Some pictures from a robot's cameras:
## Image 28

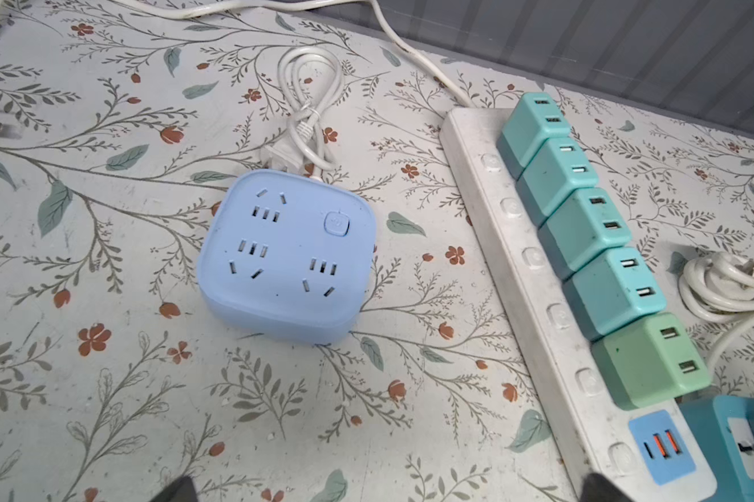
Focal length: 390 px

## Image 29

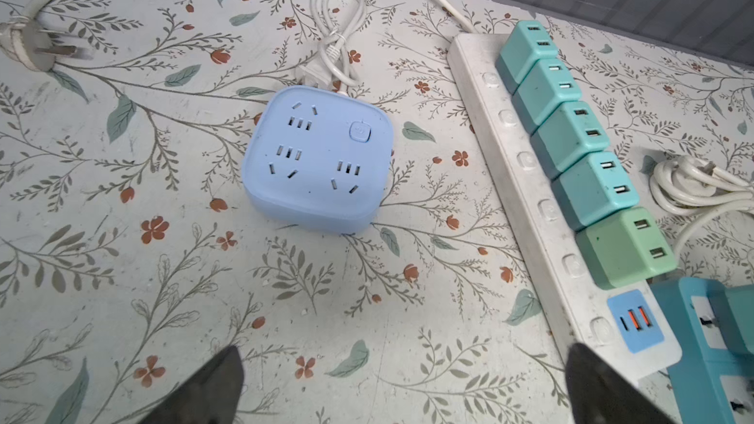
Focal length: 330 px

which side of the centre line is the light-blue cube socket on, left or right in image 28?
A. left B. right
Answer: B.
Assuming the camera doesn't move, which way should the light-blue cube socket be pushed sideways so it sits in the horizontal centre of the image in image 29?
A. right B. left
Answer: B.
